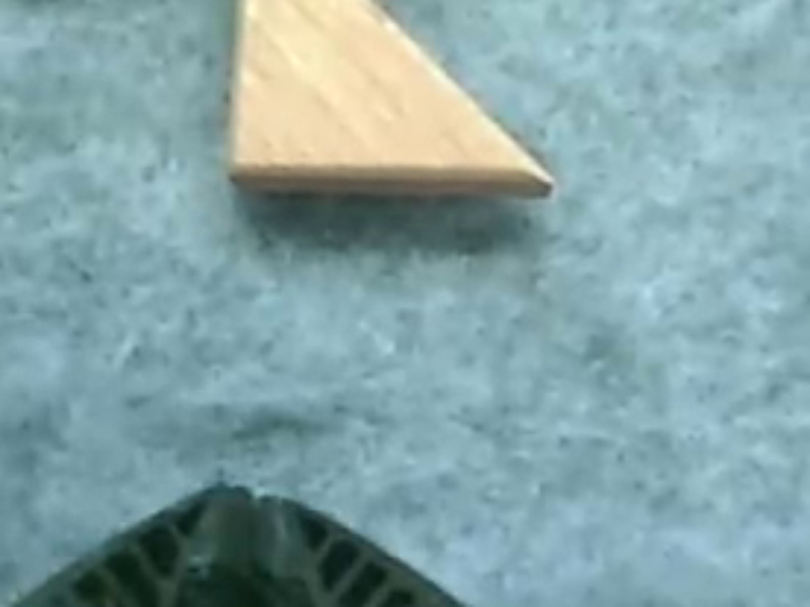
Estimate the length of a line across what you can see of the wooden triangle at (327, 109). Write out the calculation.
True size: about 2.4 cm
Endpoints: (251, 187), (404, 32)
Size in pixels = sqrt((404 - 251)^2 + (187 - 32)^2) = 218 px
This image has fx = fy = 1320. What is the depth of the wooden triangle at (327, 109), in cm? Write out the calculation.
Depth = focal length * true size / size in pixels = 1320 * 2.4 / 218 = 14.5 cm
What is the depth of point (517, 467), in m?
0.145
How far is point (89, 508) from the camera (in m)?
0.145
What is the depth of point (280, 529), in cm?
11.8
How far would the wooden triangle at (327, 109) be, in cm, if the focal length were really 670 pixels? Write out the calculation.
Depth = focal length * true size / size in pixels = 670 * 2.4 / 218 = 7.4 cm
